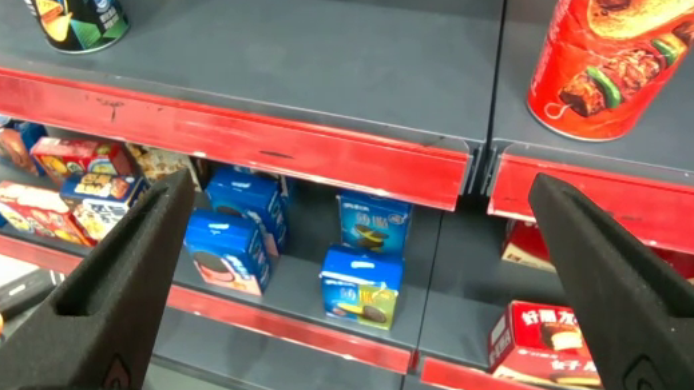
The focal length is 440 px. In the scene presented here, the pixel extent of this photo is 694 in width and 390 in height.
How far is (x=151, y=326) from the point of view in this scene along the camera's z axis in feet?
0.313

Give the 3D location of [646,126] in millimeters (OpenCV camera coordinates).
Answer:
(190, -44, 283)

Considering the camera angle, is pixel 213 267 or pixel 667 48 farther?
pixel 213 267

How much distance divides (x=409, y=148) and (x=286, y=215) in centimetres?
43.9

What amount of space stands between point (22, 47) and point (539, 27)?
0.409 metres

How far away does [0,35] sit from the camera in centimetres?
35.0

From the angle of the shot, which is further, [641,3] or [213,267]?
[213,267]

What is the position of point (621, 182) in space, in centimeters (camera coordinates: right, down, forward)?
(16.5, -0.8, 26.9)

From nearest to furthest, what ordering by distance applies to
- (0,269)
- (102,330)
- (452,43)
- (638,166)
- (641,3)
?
(102,330), (641,3), (638,166), (452,43), (0,269)

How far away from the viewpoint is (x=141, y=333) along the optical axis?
3.53 inches

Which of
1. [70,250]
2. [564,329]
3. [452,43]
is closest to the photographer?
[452,43]

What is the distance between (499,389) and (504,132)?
45.4cm

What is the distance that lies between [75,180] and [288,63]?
0.428 meters

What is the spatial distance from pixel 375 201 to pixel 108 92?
0.349 m

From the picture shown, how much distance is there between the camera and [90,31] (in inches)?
12.95

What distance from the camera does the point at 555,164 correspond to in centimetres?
27.0

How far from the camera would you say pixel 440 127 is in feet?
0.924

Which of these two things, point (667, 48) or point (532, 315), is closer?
point (667, 48)

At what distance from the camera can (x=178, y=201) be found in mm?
113

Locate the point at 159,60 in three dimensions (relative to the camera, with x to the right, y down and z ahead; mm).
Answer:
(-142, -102, 328)

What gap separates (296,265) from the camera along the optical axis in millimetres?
674

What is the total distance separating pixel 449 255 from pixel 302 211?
9.82 inches

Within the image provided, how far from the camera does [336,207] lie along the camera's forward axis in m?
0.738
